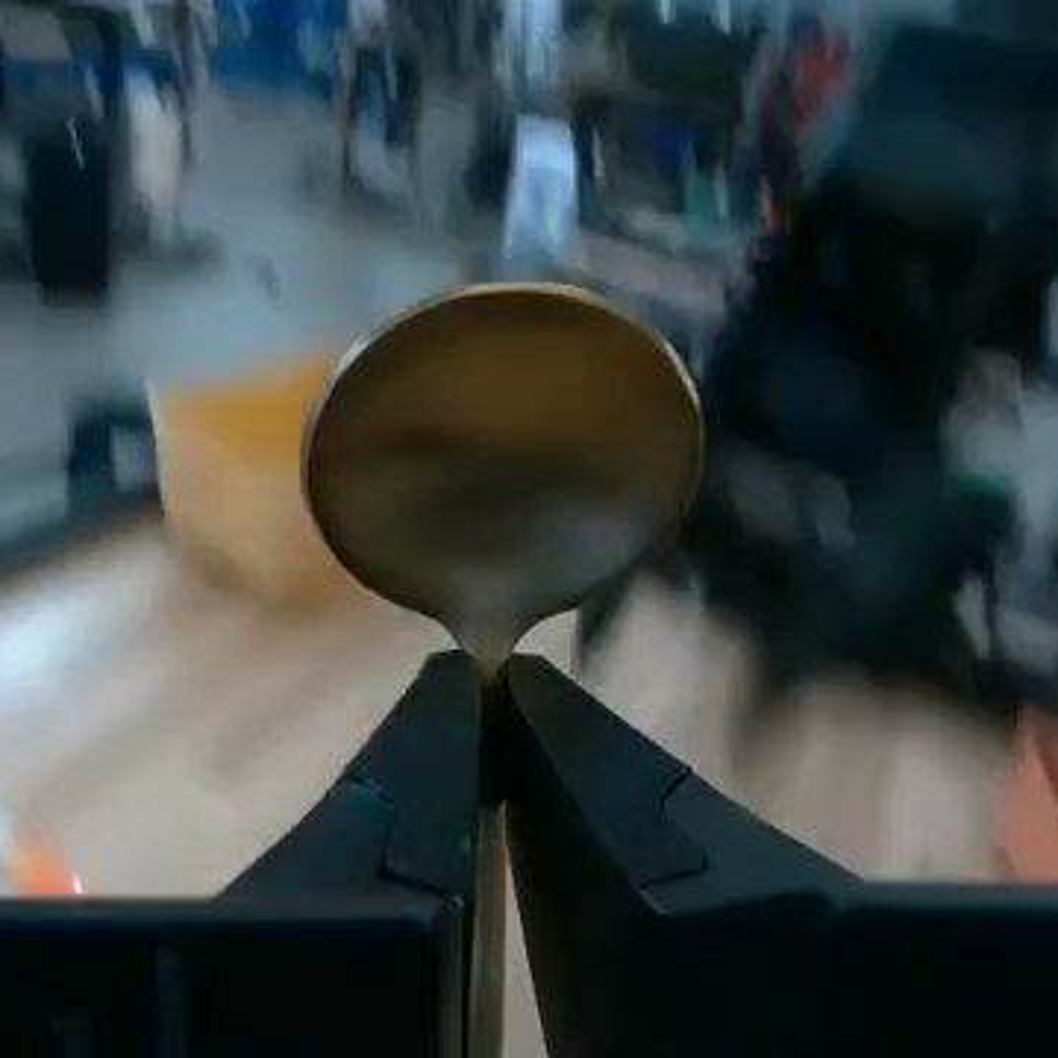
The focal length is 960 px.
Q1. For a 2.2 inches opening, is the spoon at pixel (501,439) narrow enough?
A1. Yes

